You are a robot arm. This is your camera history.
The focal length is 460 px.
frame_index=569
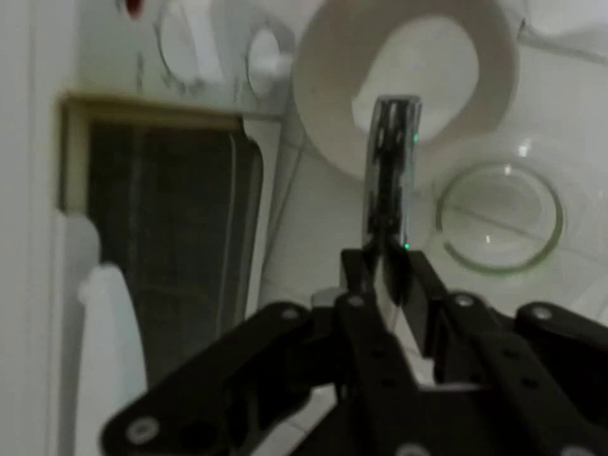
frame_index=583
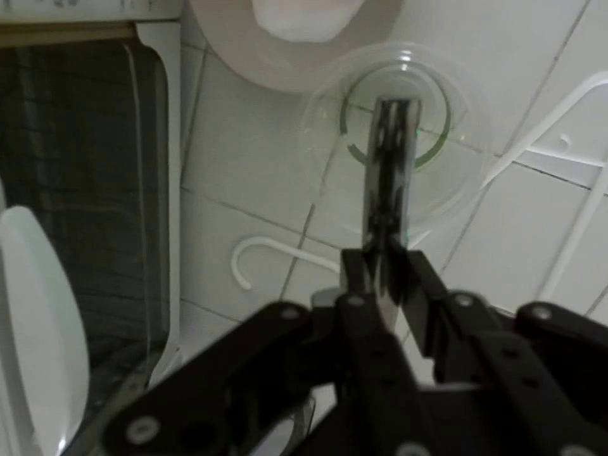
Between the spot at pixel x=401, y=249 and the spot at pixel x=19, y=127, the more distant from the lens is the spot at pixel x=19, y=127.
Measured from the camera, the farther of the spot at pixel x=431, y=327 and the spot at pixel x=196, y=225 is the spot at pixel x=196, y=225.
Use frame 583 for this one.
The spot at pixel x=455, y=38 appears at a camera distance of 29.8 cm.
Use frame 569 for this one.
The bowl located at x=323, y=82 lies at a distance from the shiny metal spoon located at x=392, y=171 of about 17.2 cm.
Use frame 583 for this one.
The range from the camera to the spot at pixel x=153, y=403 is 8.9 cm.
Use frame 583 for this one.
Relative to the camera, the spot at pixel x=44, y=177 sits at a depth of 35.1 cm.
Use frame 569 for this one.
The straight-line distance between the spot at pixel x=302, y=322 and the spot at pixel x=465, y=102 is 22.4 cm.
